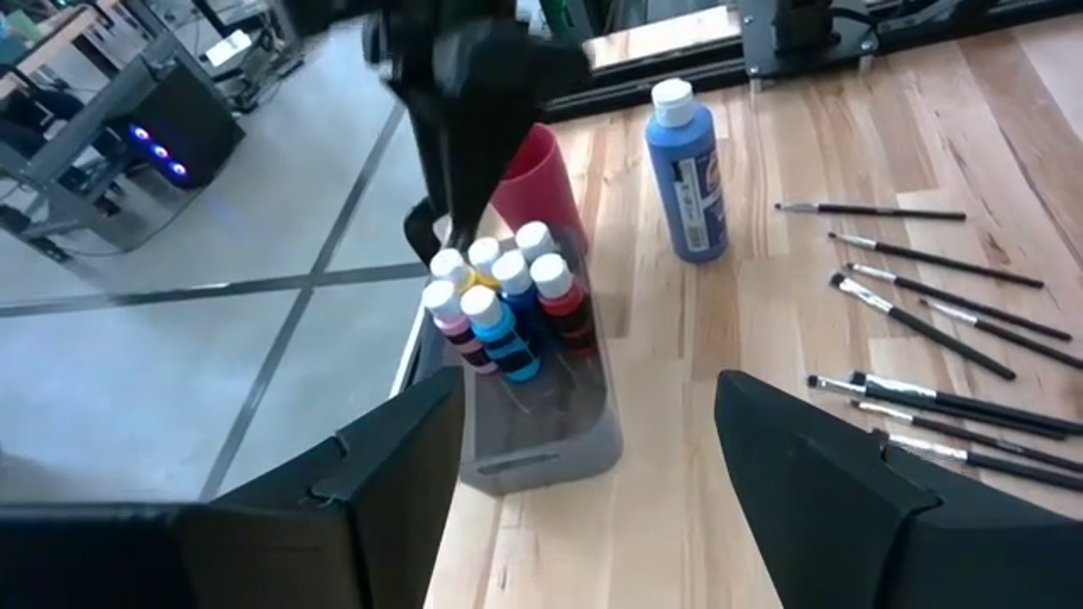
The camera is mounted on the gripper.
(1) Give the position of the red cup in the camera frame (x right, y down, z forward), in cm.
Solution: -1.1, -9.3, 45.4
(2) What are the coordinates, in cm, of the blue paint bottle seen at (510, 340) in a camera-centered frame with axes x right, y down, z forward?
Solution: -2.8, 2.5, 43.8
